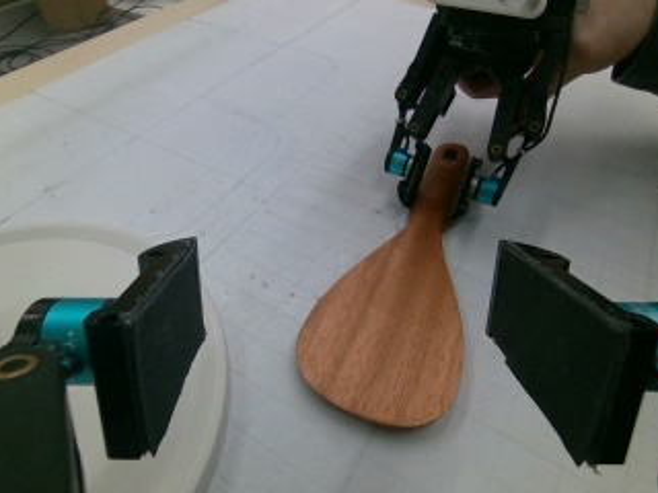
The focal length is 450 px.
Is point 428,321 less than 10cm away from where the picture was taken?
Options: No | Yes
No

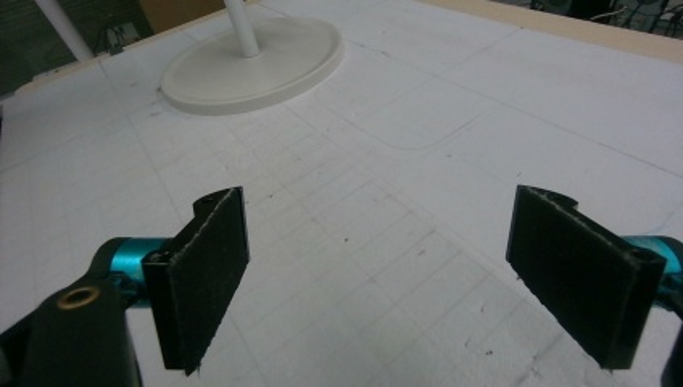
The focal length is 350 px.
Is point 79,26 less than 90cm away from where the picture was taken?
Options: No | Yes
No

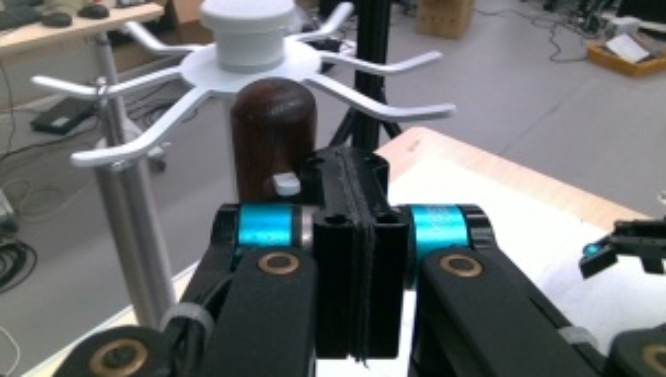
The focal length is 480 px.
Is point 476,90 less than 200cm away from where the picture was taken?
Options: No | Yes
No

